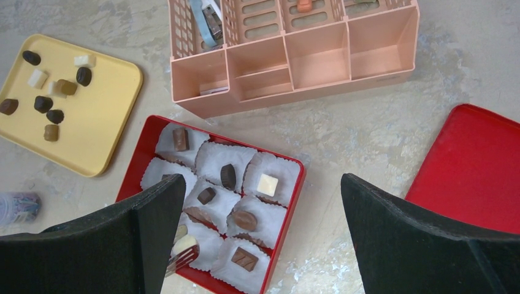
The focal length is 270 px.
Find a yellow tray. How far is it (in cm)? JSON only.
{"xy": [96, 109], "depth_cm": 49.5}
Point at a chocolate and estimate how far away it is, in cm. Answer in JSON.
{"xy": [243, 258], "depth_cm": 38.5}
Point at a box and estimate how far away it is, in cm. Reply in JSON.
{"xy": [313, 40], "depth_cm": 36.0}
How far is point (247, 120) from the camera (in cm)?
43.2
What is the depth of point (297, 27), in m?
0.434
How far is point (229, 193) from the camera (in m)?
0.407
